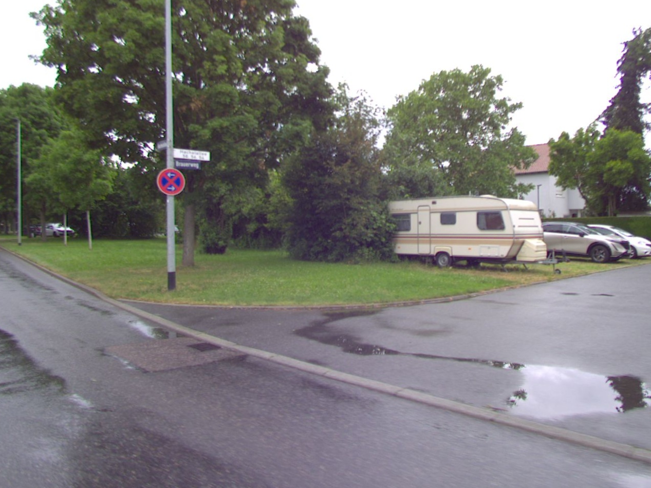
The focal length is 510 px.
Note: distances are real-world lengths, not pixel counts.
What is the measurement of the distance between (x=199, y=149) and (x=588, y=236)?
15.8m

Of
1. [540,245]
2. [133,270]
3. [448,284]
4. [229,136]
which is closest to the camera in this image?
[448,284]

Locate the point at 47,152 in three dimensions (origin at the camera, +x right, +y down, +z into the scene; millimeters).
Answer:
(-17924, -5779, 34325)

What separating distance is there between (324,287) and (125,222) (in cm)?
4706

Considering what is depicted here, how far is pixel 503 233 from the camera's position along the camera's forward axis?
51.3ft

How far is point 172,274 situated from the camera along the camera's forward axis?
1555 cm

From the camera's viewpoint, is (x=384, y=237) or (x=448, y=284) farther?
(x=384, y=237)

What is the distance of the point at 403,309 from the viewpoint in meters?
10.4

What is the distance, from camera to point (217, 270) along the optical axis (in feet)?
52.6

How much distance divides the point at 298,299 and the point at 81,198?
28837mm

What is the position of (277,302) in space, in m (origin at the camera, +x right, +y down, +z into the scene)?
(-0.93, 1.12, 10.20)

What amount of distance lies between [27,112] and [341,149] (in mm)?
31178

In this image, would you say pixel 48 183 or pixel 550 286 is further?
pixel 48 183

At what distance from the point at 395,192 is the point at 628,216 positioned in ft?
77.1

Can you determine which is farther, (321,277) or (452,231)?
(452,231)

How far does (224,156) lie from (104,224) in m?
39.8

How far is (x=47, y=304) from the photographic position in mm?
11388

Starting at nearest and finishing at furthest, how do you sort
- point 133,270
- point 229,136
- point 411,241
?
point 229,136 → point 133,270 → point 411,241

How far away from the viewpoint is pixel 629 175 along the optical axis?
3106cm

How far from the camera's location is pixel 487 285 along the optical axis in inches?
482

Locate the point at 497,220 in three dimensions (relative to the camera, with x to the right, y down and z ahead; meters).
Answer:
(5.46, -0.72, 15.86)

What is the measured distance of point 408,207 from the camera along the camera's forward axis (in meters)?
18.4

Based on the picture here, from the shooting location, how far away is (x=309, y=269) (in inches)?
615
